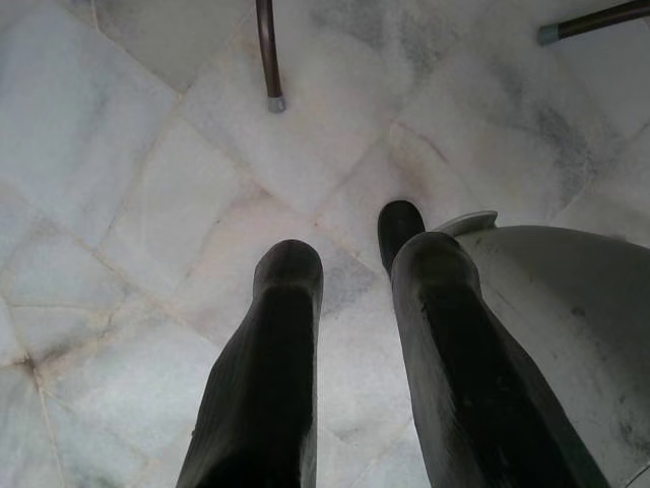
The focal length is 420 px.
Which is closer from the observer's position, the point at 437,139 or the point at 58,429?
the point at 437,139

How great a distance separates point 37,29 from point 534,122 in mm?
731

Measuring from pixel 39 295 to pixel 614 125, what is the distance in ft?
2.906

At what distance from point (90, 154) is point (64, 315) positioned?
0.834 ft

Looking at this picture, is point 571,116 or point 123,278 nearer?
point 571,116

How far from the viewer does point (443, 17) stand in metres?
0.573

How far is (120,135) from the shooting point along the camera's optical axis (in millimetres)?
611

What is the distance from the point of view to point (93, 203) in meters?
0.624

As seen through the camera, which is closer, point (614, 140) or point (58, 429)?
point (614, 140)

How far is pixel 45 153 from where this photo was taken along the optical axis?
2.037ft

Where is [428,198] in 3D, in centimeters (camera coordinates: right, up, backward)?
(14.2, 6.3, -59.2)

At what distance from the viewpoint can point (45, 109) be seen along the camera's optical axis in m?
0.615

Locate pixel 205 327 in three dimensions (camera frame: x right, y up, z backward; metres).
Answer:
(-0.187, -0.129, -0.631)

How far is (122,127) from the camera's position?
60.9cm

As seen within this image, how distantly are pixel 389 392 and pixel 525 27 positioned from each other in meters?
0.554

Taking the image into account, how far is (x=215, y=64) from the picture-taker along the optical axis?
0.596 m

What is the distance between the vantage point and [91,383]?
65.1 cm

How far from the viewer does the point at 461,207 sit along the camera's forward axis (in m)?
0.591

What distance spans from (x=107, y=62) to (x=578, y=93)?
26.47 inches

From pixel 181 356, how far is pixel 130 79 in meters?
0.419

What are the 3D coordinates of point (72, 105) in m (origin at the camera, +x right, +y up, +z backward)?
(-0.379, 0.205, -0.612)
